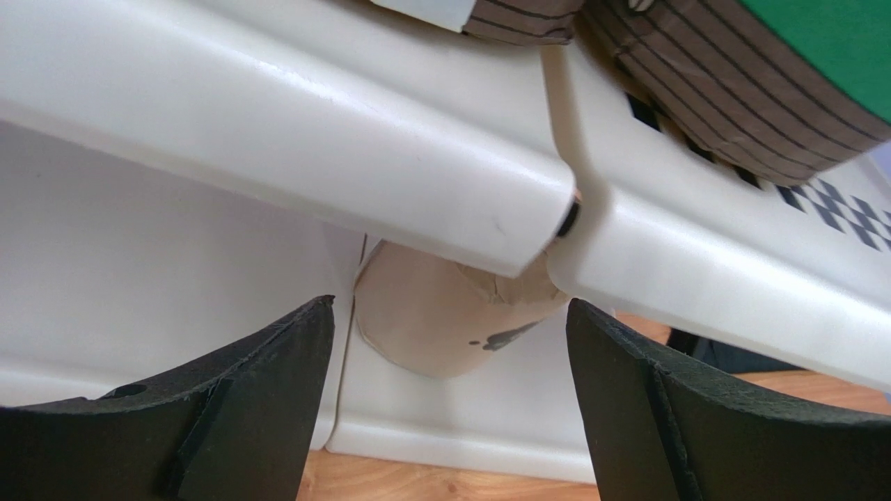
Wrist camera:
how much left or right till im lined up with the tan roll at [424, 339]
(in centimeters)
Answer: 1.5cm to the left to line up with the tan roll at [424, 339].
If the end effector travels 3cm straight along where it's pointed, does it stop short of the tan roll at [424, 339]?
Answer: Yes
